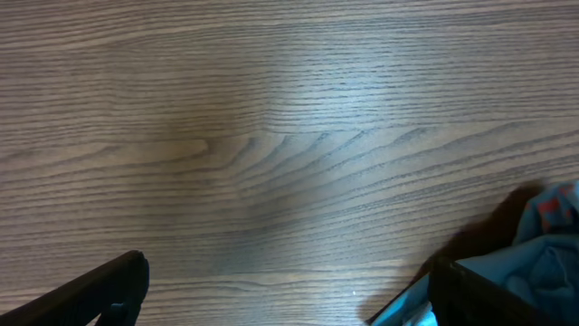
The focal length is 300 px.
Operator: I need to center on the shirt at (x=543, y=249). Shift left or right?
Robot: Right.
Operator: For this image, determine the depth of the shirt at (x=543, y=249). Roughly is fine. Don't use digits.
Robot: Twenty-four centimetres.
